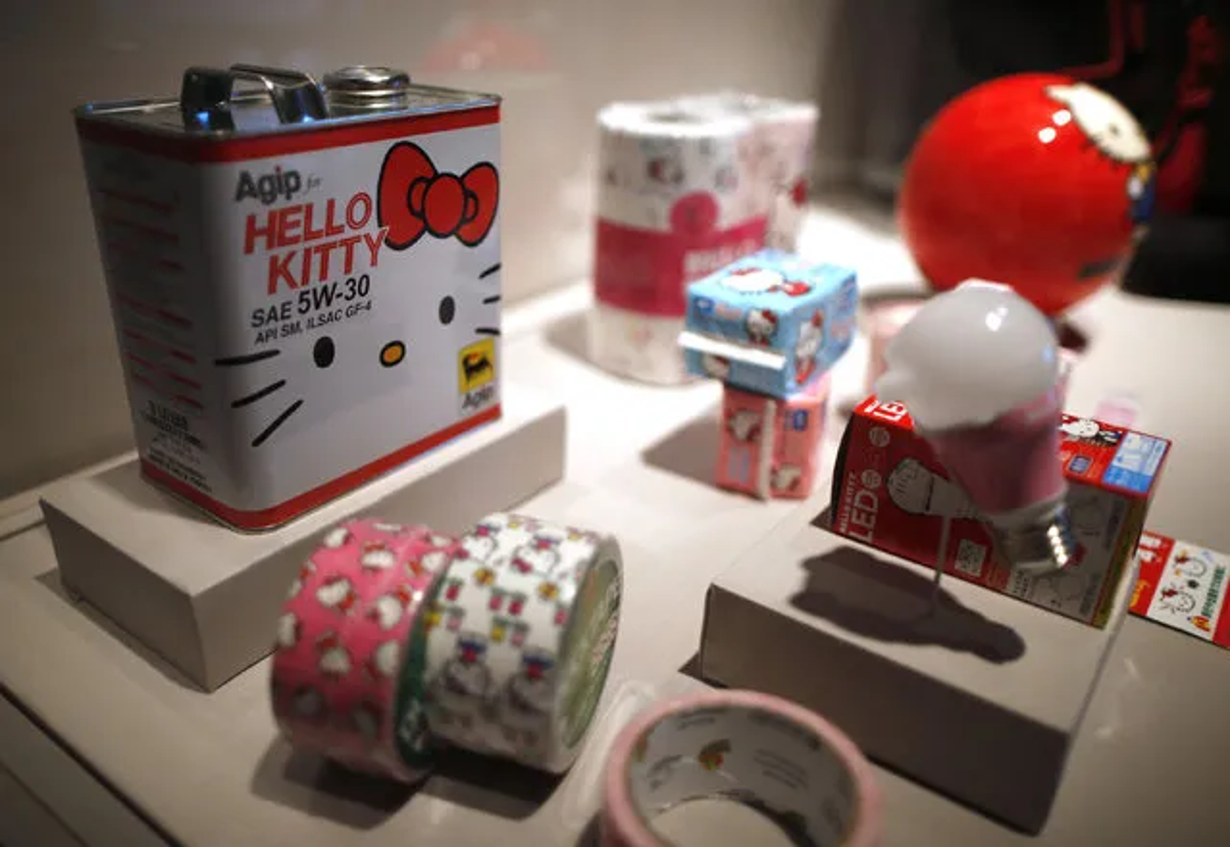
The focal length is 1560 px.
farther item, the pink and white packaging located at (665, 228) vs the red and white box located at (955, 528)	the pink and white packaging
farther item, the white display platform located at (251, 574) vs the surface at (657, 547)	the surface at (657, 547)
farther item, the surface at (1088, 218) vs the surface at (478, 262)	the surface at (1088, 218)
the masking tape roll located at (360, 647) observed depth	0.693m
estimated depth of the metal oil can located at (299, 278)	0.783m
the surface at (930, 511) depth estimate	0.786m
